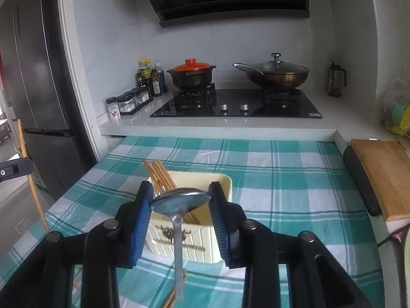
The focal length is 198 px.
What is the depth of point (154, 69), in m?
1.219
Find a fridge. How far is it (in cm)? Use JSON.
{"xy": [32, 65], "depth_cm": 87.4}
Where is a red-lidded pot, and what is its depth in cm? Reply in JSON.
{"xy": [190, 73], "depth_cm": 90.2}
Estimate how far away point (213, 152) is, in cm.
66.0
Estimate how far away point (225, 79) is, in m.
1.191
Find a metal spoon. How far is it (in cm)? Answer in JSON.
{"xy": [178, 233], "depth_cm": 11.7}
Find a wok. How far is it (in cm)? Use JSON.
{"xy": [274, 73], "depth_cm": 70.7}
